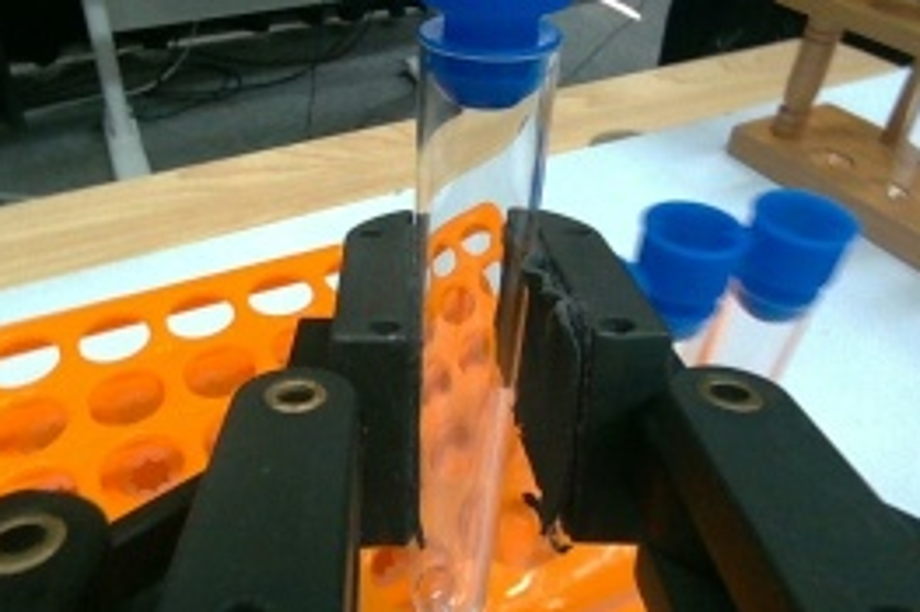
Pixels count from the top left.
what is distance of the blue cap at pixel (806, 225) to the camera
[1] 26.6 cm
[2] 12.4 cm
[2]
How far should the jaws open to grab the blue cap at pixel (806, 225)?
1.5 cm.
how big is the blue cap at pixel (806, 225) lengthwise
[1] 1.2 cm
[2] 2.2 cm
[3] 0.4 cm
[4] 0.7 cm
[2]
